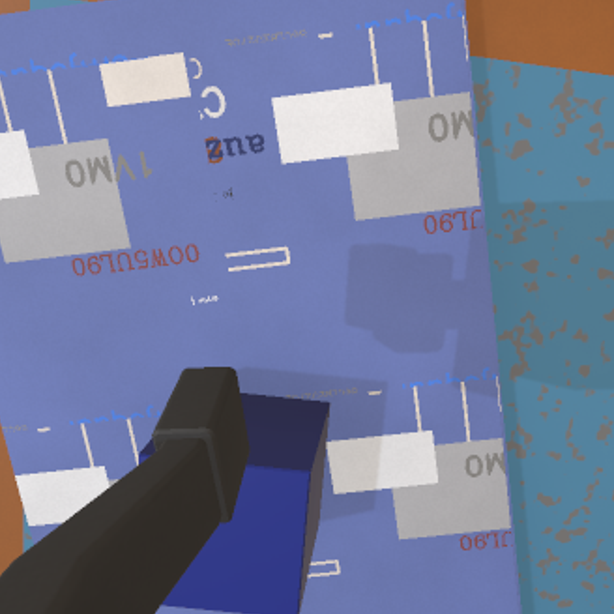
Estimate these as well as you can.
Input: to reach the book at pixel column 263, row 257 do the jaws go right?
Output: no
Input: How far should the end effector advance along its axis to be level with the block at pixel column 264, row 515?
Output: 0.9 cm
Input: How far is it, along the gripper's heading, from the fingertips to the book at pixel column 263, row 257?
Output: 6.0 cm
